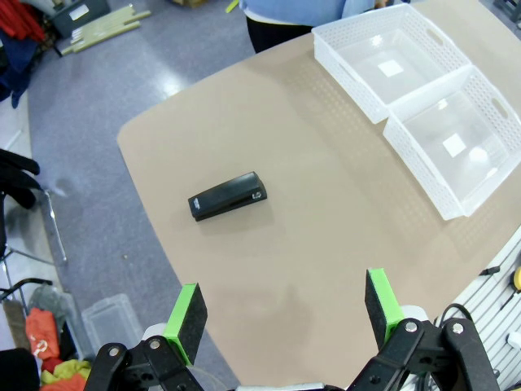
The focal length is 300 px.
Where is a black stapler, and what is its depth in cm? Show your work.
Location: (242, 191)
Endpoints: (190, 208), (263, 184)
Span in the image = sqrt((263 - 190)^2 + (208 - 184)^2) = 77 px
True span: about 11.5 cm
Depth = focal length * true span / span in the image = 300 * 11.5 / 77 = 44.8 cm
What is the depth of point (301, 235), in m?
0.452
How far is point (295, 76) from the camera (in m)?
0.544
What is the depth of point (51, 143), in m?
1.620
